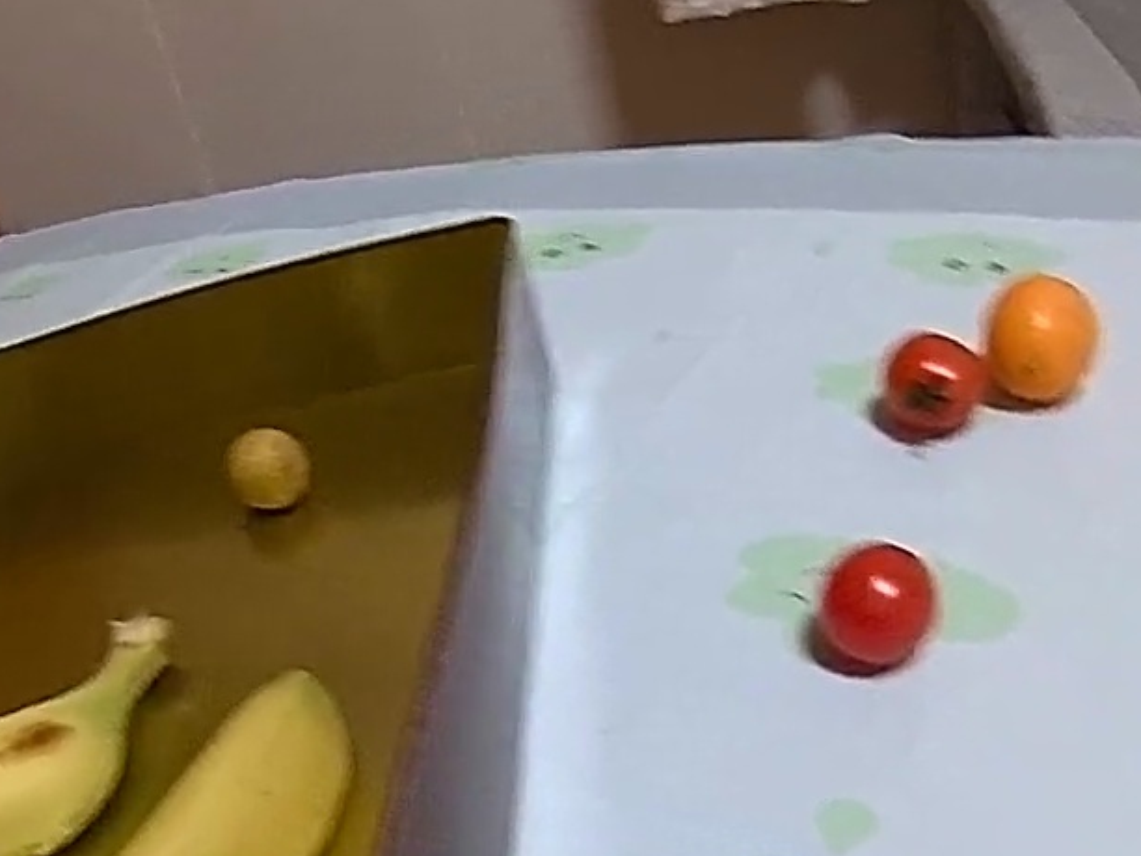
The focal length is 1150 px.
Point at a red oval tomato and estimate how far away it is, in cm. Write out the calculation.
Pixel: (879, 598)
Edges: (848, 663), (905, 549)
Apparent span = √((905 − 848)² + (663 − 549)²) = 127 px
Real span ≈ 2.7 cm
Depth = focal length × real span ÷ apparent span = 1150 × 2.7 ÷ 127 = 24.4 cm
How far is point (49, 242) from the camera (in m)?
0.734
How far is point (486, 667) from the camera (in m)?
0.216
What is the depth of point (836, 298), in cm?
38.6
